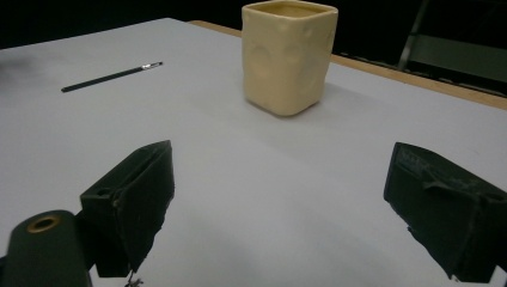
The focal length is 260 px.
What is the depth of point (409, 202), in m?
0.08
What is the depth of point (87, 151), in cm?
25.5
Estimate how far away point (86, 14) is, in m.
1.08
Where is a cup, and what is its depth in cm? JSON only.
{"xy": [289, 26], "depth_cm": 23.7}
